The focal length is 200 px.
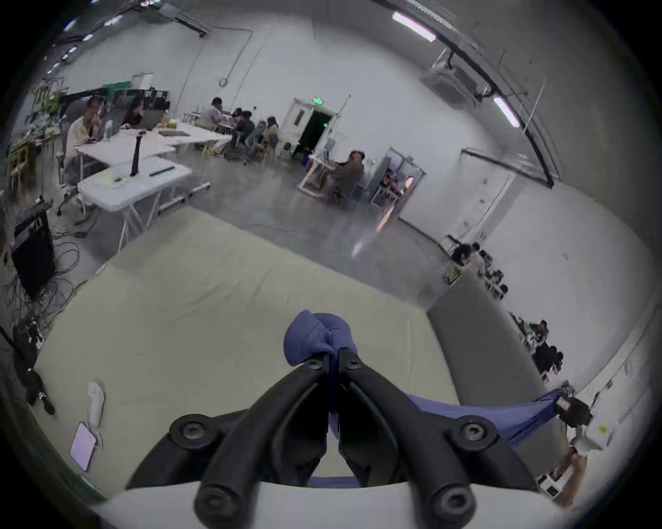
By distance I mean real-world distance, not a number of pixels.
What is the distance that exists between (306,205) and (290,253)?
2.64 m

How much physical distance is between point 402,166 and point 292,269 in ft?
22.18

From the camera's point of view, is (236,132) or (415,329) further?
(236,132)

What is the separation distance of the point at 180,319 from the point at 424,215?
800.2cm

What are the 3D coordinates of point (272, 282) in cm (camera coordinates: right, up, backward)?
(-29.6, -8.8, -95.1)

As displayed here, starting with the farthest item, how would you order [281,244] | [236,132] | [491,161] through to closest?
[491,161], [236,132], [281,244]

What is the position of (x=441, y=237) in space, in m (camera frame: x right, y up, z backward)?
(4.704, 1.181, -7.510)

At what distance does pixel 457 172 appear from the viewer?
591.0 cm

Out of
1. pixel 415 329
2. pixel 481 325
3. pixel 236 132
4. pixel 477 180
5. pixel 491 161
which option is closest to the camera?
pixel 481 325

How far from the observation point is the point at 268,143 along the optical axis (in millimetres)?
4117

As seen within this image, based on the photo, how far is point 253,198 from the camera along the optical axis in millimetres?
2778

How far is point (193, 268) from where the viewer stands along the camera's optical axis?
751 millimetres

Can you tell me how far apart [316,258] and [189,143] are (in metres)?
1.91

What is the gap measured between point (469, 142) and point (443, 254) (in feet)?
14.97

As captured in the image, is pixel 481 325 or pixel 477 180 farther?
pixel 477 180

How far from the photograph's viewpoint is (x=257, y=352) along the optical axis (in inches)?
25.27

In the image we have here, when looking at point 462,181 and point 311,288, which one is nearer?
point 311,288

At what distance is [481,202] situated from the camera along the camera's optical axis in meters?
5.95

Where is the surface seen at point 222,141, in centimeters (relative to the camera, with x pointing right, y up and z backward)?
(-233.9, 265.5, -325.6)

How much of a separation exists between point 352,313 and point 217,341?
70.7 cm

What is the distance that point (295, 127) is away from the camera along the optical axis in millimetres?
5317

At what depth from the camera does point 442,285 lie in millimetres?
4107

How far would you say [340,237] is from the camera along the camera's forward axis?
128.05 inches
